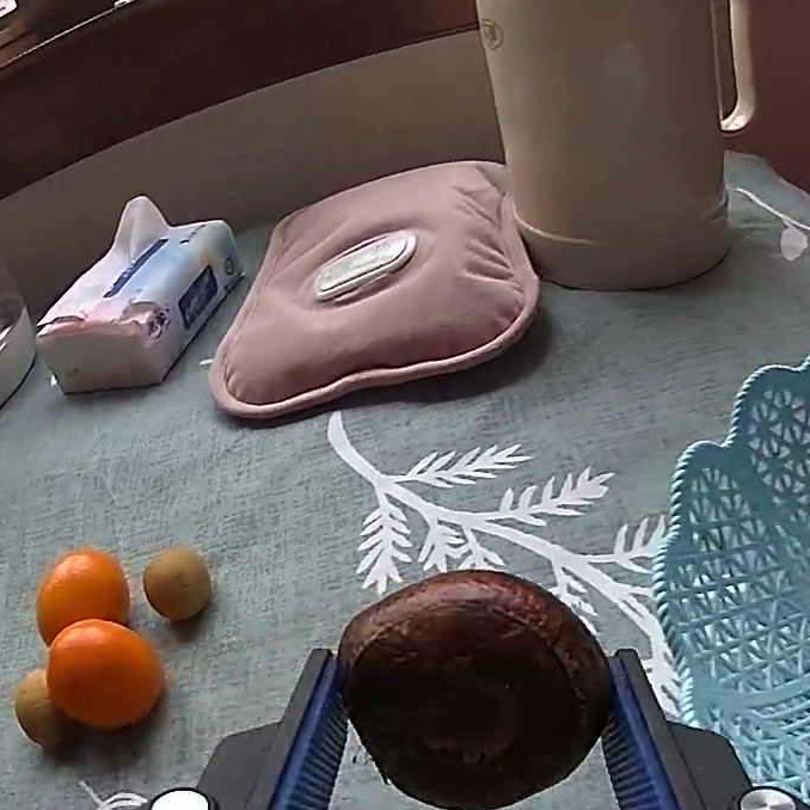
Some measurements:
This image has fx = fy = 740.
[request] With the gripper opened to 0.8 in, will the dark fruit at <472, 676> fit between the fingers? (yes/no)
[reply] no
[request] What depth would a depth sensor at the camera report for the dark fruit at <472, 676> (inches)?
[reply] 4.1 in
